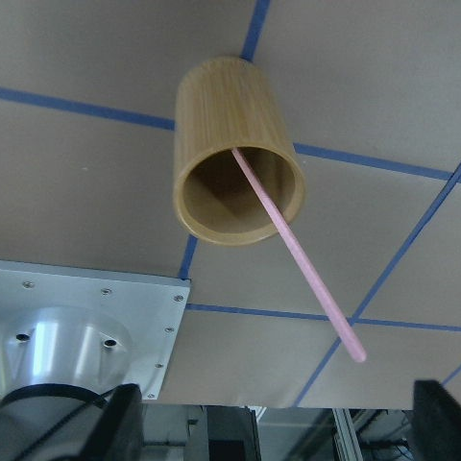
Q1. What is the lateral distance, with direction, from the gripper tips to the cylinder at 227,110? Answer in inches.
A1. 0.8 in left.

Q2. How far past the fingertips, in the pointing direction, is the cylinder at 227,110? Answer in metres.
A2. 0.130 m from the fingertips.

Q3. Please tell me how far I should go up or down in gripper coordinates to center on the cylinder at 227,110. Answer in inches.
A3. Move 4.6 in up.

